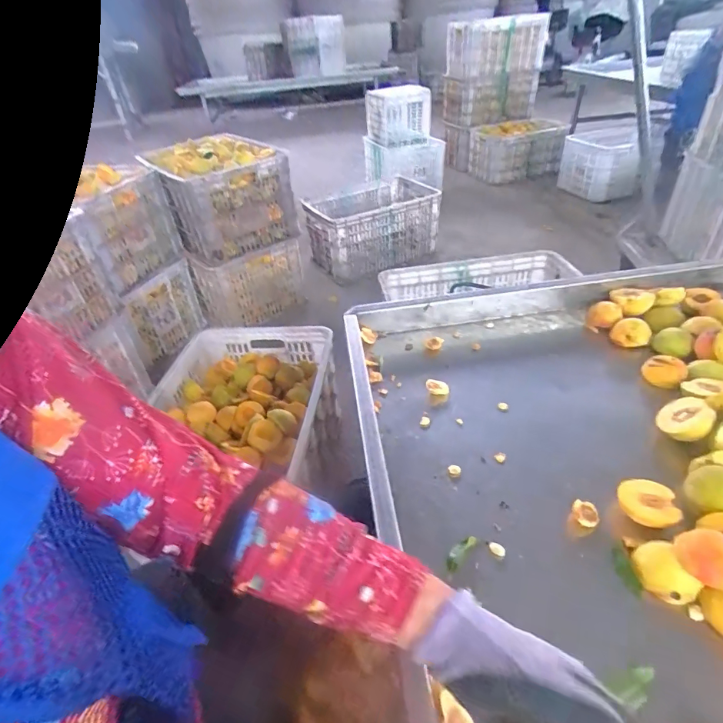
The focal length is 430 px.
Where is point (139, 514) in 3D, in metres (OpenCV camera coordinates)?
(-0.151, 0.104, 0.294)

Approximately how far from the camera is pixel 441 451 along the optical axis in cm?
56.4

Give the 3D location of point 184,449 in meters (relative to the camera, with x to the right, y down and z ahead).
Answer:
(-0.132, 0.065, 0.321)

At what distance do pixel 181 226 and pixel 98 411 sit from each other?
1.375m

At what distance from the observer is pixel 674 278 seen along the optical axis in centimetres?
78.5

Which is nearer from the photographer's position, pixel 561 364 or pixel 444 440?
pixel 444 440

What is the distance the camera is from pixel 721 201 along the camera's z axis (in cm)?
124.9

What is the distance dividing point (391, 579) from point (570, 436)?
0.363m

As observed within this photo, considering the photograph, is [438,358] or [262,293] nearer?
[438,358]

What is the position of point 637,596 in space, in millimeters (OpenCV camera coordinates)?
(266, 226, 416)

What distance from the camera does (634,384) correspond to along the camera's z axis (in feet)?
2.096

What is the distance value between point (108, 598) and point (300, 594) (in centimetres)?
12.5

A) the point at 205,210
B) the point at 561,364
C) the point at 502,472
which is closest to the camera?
the point at 502,472

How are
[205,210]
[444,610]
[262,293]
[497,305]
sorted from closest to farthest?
[444,610] → [497,305] → [205,210] → [262,293]

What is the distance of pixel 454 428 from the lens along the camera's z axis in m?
0.592

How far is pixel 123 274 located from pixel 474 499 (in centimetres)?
122.3

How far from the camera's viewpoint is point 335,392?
3.431 feet

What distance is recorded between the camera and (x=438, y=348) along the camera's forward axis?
2.372 feet

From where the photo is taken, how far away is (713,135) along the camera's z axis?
1209 mm

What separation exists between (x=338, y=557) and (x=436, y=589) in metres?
0.073

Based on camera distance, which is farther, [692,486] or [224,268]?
[224,268]

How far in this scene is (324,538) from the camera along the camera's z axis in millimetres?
320

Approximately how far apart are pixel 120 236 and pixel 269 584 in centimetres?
126.7
